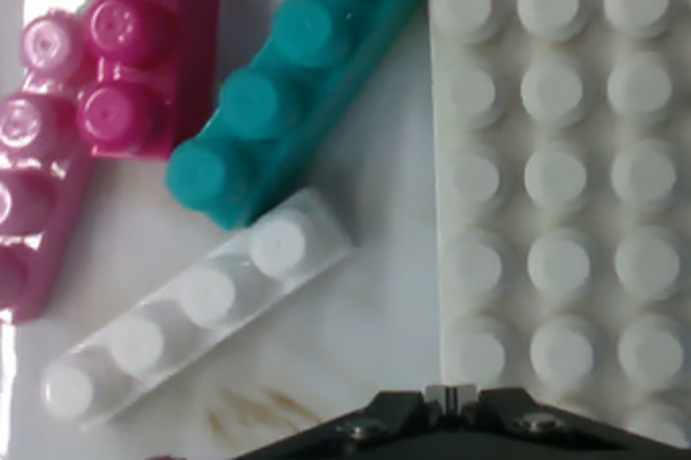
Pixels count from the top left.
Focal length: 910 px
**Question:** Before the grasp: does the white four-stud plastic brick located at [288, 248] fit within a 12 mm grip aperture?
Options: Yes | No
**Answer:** No

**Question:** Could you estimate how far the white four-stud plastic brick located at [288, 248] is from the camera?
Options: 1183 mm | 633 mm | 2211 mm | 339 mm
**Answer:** 339 mm

